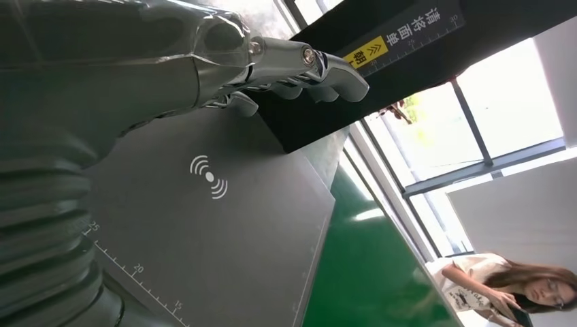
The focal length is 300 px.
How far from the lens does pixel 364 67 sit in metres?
0.288

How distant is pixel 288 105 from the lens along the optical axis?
341mm
